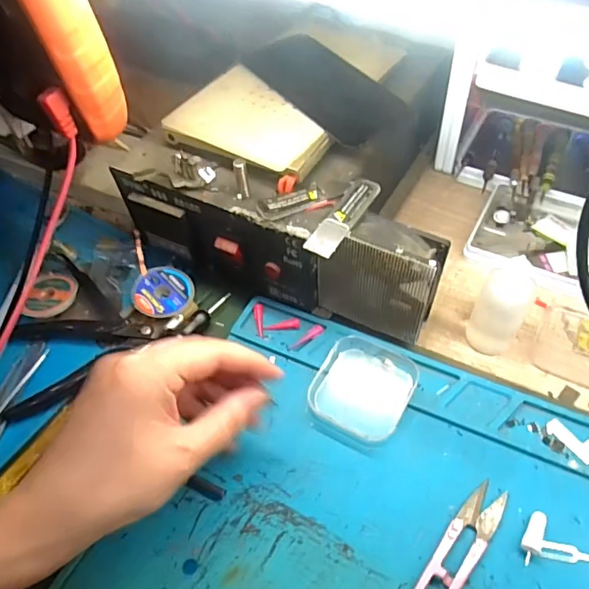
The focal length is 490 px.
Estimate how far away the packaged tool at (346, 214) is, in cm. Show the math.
Edge pixels: (372, 181), (314, 254)
Real size parallel to the image plane ≈ 5.9 cm
Apparent size = √((372 − 314)² + (254 − 181)²) = 93 px
Distance = focal length × real size ÷ apparent size = 490 × 5.9 ÷ 93 = 31.1 cm
